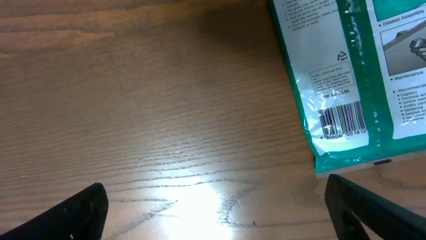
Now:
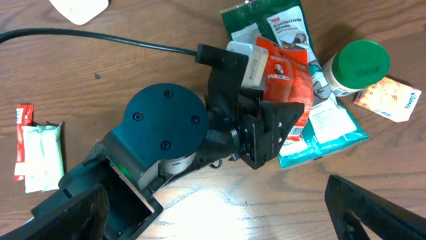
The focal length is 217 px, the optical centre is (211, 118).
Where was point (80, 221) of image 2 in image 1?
on the gripper
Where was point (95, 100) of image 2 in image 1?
out of view
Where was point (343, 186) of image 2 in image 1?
on the gripper
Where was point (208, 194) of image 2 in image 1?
[192, 210]
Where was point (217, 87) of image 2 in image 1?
moved
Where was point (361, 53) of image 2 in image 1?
out of view
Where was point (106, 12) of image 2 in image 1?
out of view
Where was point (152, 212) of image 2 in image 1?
moved
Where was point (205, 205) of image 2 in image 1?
[188, 226]
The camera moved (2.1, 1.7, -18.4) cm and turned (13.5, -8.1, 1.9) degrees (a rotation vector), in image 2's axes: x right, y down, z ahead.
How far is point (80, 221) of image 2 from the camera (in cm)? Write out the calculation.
Match in image 1: it moves with the camera, so can't triangulate
Depth ≈ 7.6 cm
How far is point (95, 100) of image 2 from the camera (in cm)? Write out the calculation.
Match in image 1: out of view, so can't triangulate
Depth ≈ 44.0 cm
